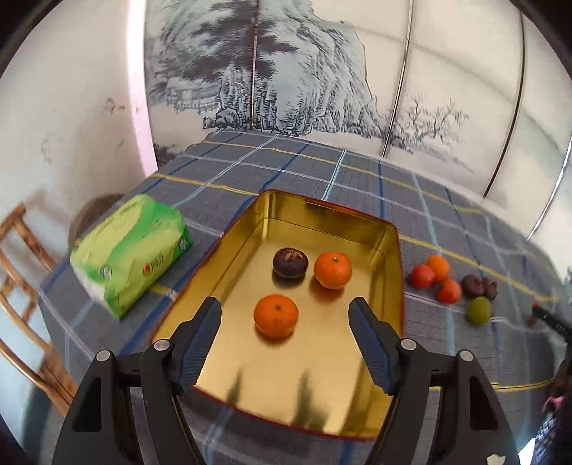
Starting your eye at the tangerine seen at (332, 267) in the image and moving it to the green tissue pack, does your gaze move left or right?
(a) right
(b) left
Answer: (b)
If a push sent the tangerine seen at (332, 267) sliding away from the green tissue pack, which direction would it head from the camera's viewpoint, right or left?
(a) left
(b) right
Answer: (b)
